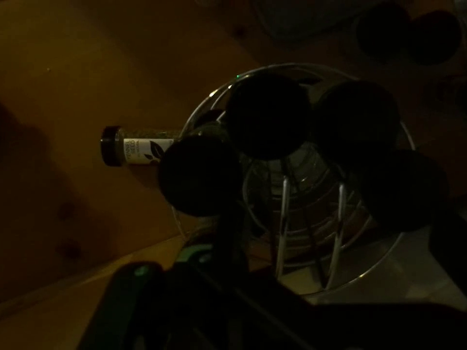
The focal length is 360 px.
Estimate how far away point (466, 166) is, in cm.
43.7
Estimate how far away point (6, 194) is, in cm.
42.8
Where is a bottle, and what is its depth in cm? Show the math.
Position in the image: (133, 146)
Endpoints: (137, 164), (140, 128)
Size in pixels = √((140 − 137)² + (164 − 128)²) = 36 px
Actual size ≈ 3.9 cm
Distance = focal length × actual size ÷ size in pixels = 360 × 3.9 ÷ 36 = 39.0 cm
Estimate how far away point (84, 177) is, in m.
0.425
